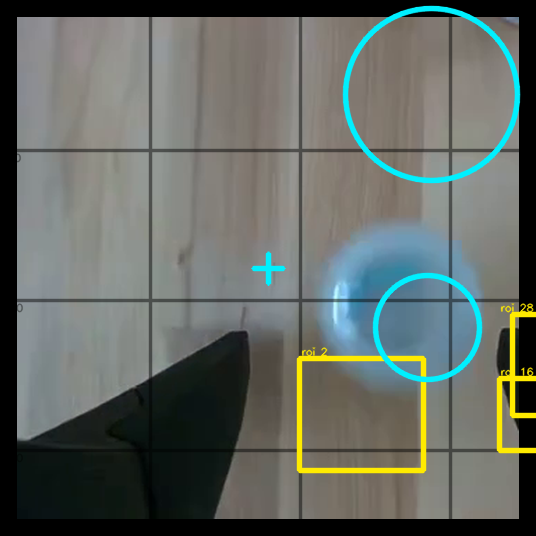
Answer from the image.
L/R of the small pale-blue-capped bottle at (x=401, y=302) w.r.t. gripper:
right
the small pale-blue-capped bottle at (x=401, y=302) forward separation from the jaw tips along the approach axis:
3.6 cm
